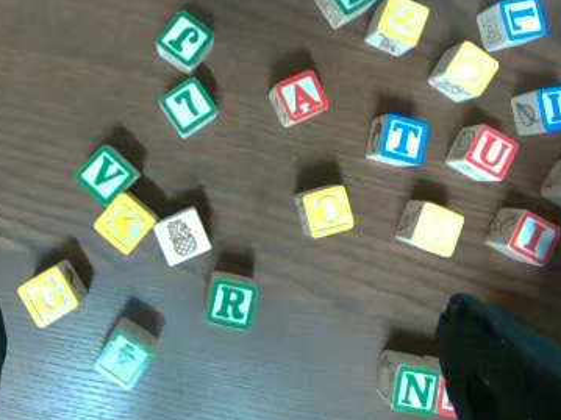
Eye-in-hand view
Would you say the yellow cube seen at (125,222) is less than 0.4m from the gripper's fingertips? Yes
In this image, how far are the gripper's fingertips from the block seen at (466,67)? 0.326m
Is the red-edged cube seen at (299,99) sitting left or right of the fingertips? Right
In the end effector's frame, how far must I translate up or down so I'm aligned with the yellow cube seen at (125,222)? Down by 0.122m
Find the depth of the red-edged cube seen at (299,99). 0.348m
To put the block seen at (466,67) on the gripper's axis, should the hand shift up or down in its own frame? Down
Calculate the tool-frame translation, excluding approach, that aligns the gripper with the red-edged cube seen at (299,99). Right by 0.056m, then down by 0.053m
